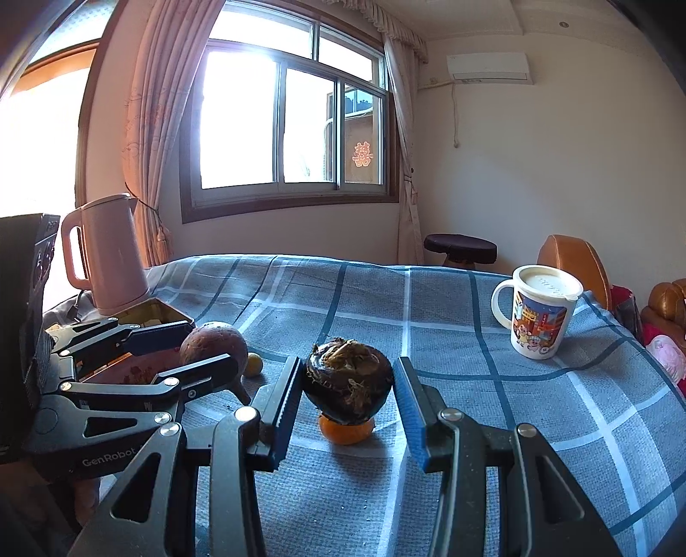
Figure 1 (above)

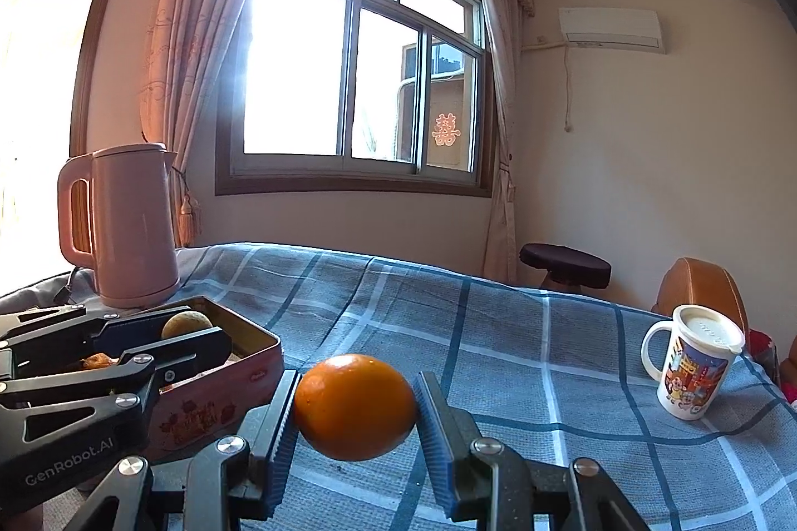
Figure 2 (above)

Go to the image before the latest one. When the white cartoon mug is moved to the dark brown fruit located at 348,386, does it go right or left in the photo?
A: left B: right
A: left
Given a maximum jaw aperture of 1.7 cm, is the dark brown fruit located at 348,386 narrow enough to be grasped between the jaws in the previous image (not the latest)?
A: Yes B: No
B: No
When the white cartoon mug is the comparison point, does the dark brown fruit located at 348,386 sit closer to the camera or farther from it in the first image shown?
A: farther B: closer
B: closer
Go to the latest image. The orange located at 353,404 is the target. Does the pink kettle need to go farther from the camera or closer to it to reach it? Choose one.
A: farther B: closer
B: closer
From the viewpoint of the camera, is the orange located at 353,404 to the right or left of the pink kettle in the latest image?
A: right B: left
A: right
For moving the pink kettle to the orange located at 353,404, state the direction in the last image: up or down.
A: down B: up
A: down
